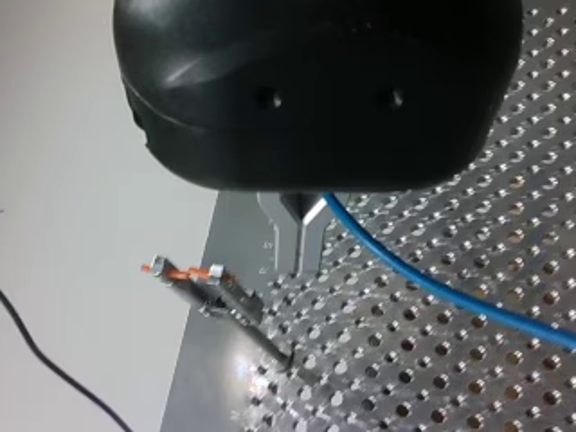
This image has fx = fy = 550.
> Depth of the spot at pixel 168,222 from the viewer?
about 49.2 inches
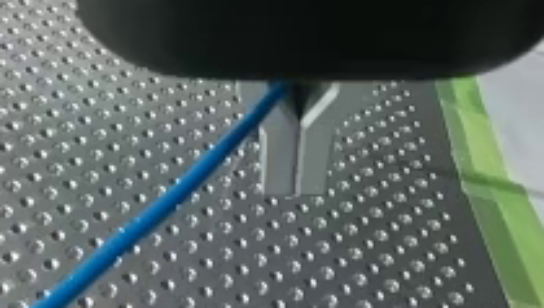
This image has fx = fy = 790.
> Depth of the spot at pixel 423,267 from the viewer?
about 18.9 inches
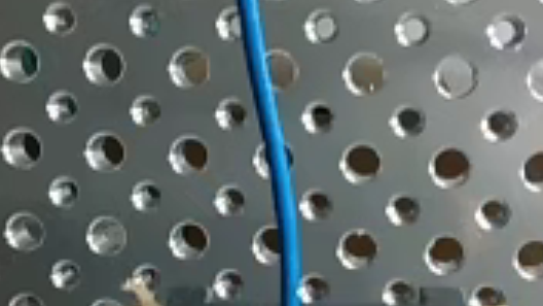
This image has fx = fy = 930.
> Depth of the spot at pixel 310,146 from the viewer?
about 8.4 inches
